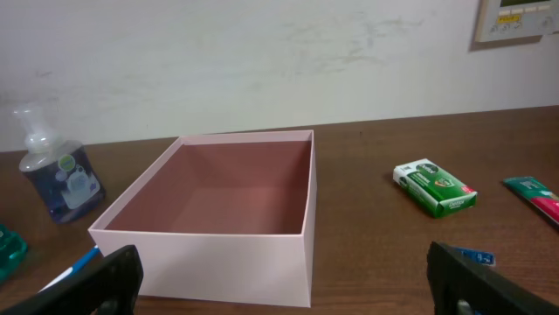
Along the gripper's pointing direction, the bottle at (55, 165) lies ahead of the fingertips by 10.9 inches.
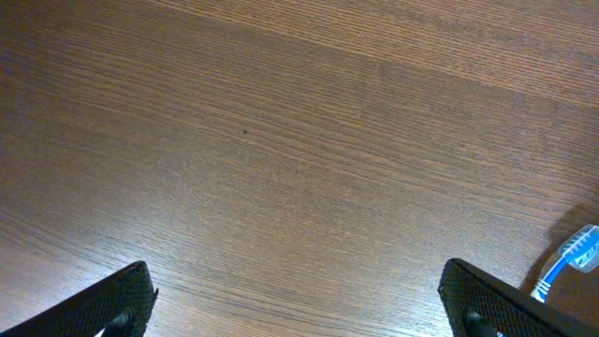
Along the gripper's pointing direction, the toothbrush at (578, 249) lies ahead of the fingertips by 4.9 inches.
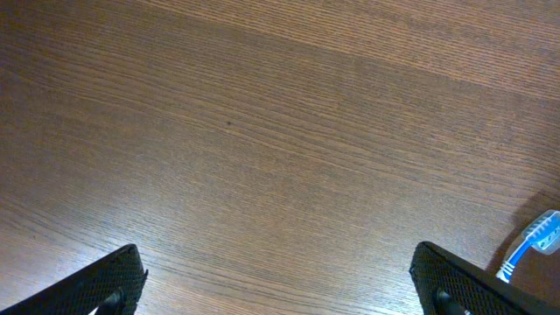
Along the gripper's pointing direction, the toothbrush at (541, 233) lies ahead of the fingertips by 4.9 inches.
